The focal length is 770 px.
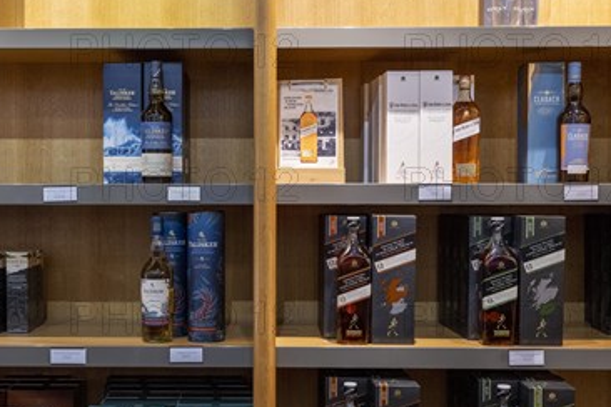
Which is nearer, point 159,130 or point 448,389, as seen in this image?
point 159,130

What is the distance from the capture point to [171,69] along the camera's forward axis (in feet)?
7.41

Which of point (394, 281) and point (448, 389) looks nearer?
point (394, 281)

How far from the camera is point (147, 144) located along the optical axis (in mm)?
2189

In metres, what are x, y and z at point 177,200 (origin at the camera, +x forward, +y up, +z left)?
(2.13, 0.01, 0.36)

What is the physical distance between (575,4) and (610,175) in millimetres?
588

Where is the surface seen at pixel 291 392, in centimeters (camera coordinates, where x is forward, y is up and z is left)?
(262, -65, 5)

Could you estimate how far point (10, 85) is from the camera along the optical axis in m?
2.54

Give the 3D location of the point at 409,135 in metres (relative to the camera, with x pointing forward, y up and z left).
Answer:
(2.26, 0.19, -0.30)

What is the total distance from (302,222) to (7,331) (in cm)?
102

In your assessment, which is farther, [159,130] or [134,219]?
[134,219]

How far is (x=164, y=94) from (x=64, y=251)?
0.71 m

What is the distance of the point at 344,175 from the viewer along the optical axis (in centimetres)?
243

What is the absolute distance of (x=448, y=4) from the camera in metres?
2.66

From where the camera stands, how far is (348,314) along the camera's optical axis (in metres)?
2.19

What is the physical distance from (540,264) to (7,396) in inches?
64.0

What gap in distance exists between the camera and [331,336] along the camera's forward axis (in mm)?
2249

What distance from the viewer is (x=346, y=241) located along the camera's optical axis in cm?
222

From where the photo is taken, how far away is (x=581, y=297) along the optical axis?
2673mm

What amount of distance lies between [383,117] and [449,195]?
31cm

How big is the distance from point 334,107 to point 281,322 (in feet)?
2.47
